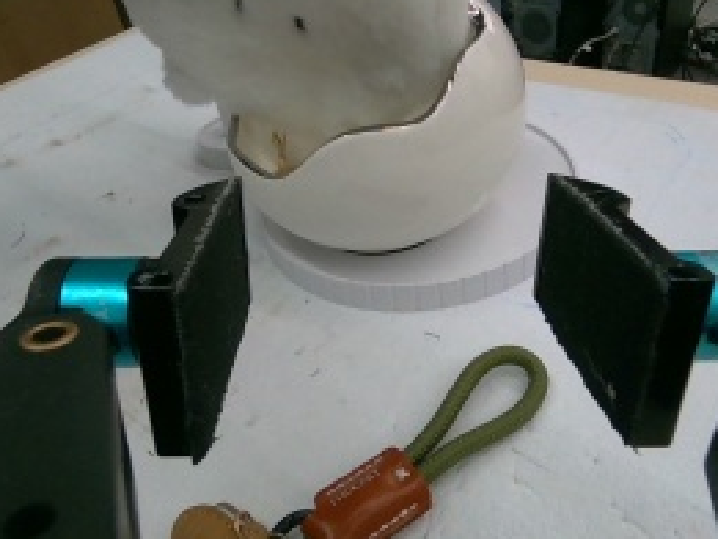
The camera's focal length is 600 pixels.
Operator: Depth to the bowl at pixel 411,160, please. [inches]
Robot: 8.6 inches
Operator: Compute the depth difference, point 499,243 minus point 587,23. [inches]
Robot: -49.9 inches
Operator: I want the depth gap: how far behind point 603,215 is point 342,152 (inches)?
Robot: 4.8 inches
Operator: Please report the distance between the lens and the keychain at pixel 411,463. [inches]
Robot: 7.7 inches
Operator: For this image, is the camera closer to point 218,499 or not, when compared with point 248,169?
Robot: yes
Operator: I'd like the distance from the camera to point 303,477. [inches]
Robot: 8.4 inches
